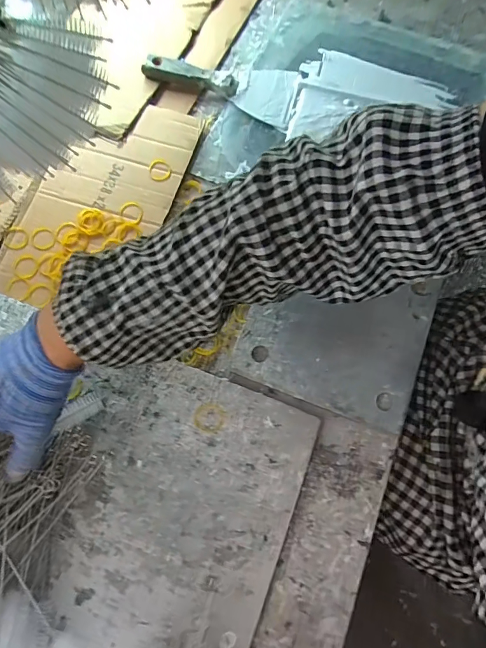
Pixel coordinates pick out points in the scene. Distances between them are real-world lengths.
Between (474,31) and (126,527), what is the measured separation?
2.478ft

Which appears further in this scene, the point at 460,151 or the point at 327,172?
the point at 327,172

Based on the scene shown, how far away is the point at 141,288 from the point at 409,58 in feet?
1.750

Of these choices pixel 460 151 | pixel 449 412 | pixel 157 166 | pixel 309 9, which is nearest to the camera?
pixel 460 151

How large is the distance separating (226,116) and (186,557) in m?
0.519

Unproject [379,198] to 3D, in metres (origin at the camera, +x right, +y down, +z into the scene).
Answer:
(0.081, -0.075, 0.240)

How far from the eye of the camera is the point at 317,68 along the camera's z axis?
1.813ft

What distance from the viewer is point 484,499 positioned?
34.6 cm

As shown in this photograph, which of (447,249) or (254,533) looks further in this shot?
(254,533)

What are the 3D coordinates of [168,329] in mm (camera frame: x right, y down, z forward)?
(-60, 4, 326)

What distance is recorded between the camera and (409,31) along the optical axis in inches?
22.50

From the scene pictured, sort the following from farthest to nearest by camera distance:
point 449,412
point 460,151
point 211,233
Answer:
point 449,412
point 211,233
point 460,151

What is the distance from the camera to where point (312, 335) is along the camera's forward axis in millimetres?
447

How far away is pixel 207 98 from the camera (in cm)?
54.3

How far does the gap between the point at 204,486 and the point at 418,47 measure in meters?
0.642

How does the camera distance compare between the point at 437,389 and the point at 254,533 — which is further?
the point at 437,389

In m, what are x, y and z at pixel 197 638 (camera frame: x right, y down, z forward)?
(-0.037, 0.257, 0.330)

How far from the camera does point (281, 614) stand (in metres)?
0.372

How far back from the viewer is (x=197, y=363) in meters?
0.444

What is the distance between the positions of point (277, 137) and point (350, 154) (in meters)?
0.311

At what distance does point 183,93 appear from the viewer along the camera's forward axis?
0.540 m

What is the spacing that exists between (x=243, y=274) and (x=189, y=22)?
0.472 m

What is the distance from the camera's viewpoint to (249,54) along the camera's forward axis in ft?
1.866
